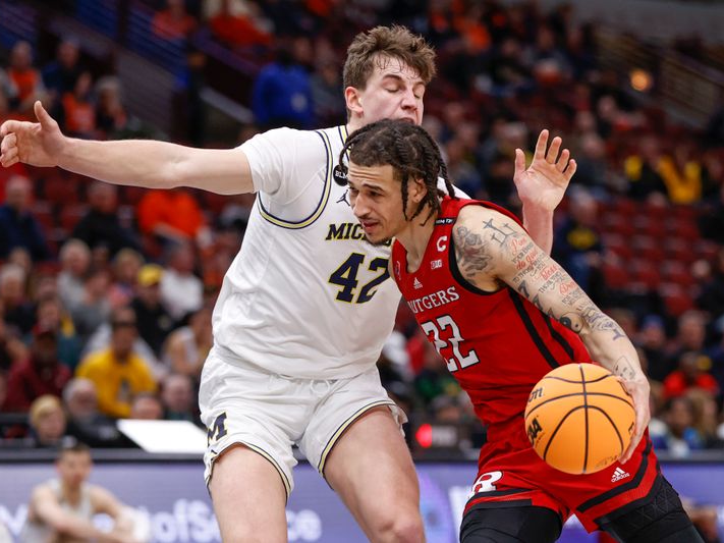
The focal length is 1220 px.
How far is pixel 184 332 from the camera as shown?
34.8 feet

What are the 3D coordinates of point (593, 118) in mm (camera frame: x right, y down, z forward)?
(3837, -2535, 20173)

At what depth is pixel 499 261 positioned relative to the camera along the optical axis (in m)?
4.28

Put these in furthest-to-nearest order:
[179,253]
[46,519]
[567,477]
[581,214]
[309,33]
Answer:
1. [309,33]
2. [581,214]
3. [179,253]
4. [46,519]
5. [567,477]

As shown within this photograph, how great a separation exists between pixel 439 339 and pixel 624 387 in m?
0.79

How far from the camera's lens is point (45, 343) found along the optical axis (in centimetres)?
985

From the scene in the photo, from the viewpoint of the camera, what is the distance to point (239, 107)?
18398mm

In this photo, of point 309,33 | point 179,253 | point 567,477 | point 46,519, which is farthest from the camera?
point 309,33

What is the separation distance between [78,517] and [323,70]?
10.7 meters

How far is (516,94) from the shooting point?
2033cm

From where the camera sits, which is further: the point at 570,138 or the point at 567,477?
the point at 570,138

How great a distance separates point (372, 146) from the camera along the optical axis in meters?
4.46

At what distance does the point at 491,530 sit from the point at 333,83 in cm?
1378

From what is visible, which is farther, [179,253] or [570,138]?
[570,138]

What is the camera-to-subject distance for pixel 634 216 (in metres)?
18.6

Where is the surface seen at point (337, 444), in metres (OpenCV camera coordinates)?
(-0.10, 0.70, 4.93)

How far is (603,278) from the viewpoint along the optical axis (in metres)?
15.1

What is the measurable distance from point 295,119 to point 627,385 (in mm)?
11201

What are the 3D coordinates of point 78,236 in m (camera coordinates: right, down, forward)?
(-2.77, -0.34, 11.89)

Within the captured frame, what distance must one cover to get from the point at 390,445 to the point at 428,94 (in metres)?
14.3

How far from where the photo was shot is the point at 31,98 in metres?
13.4

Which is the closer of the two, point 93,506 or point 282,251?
point 282,251

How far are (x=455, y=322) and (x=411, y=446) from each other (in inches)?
193
